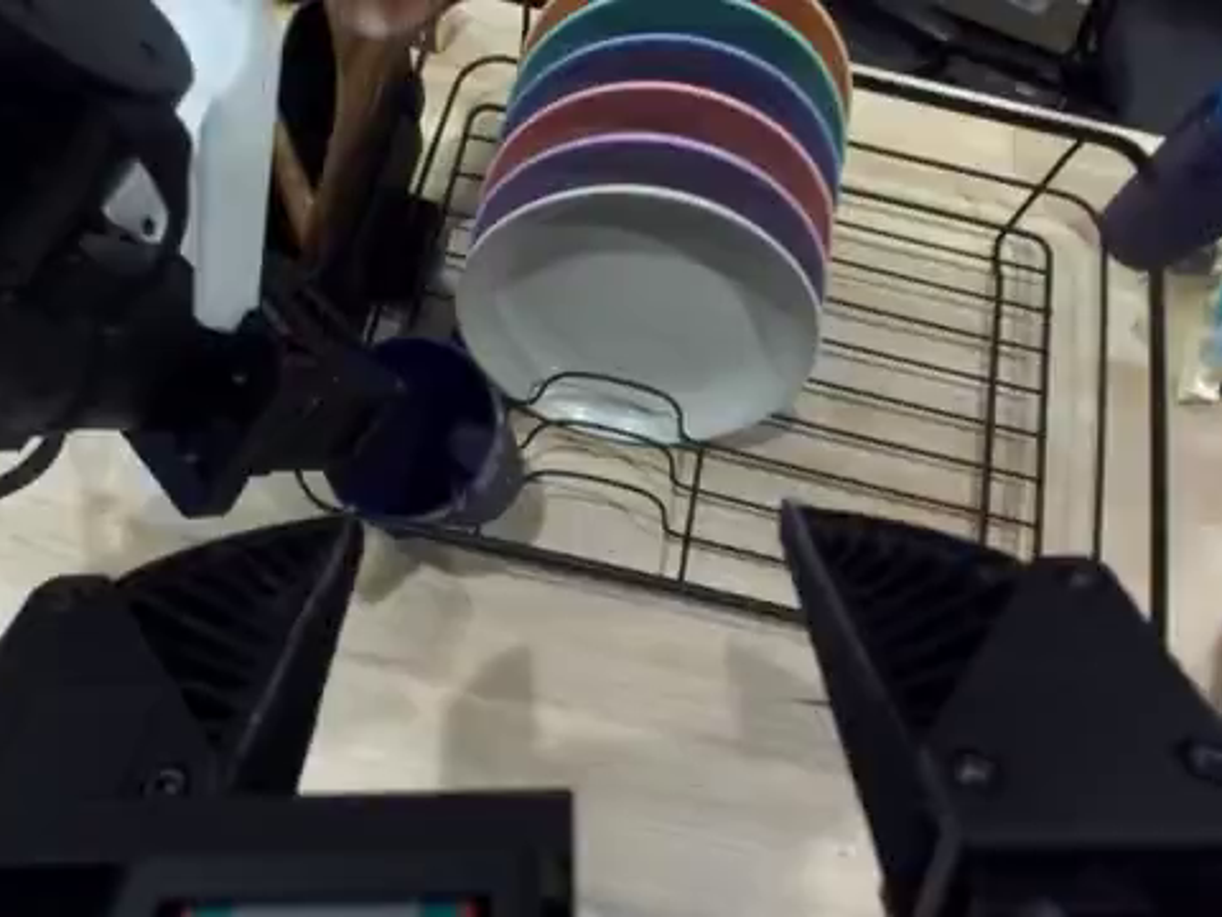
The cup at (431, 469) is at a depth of 40.2 centimeters.
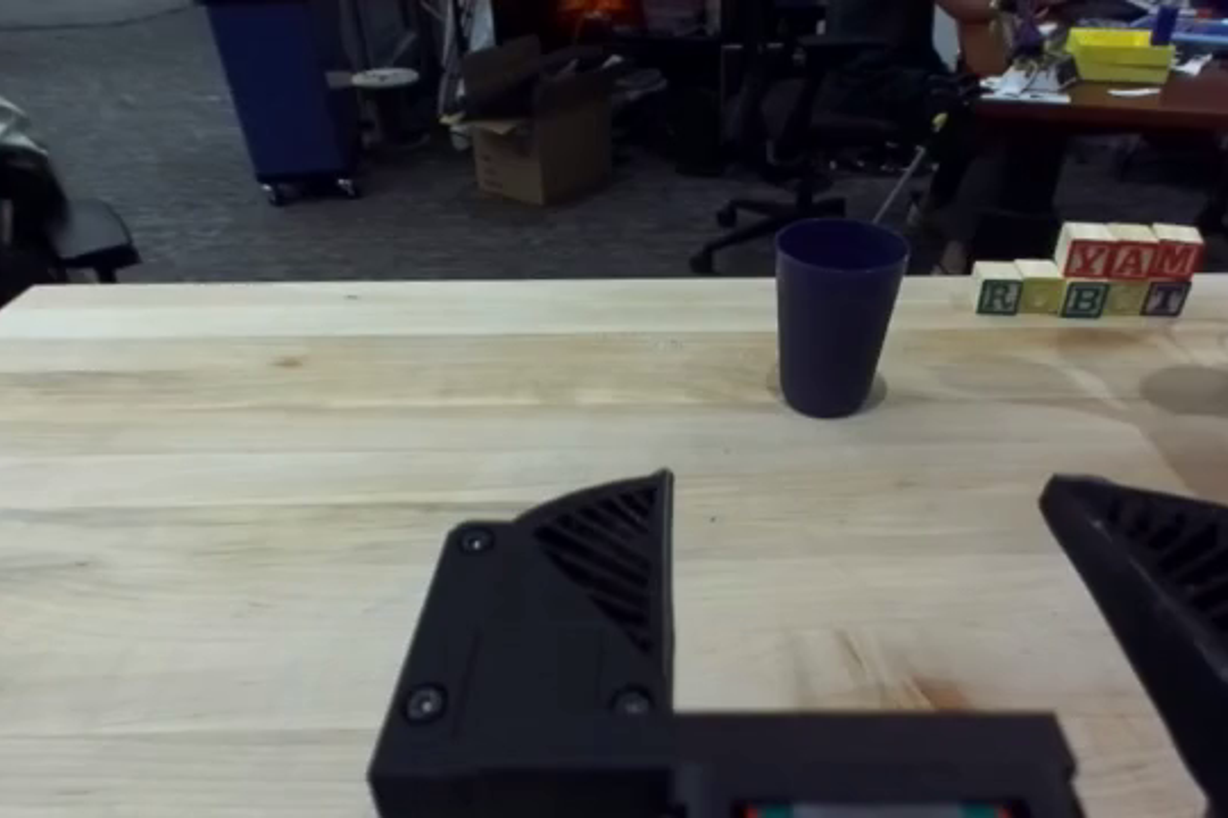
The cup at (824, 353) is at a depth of 48.1 centimeters.
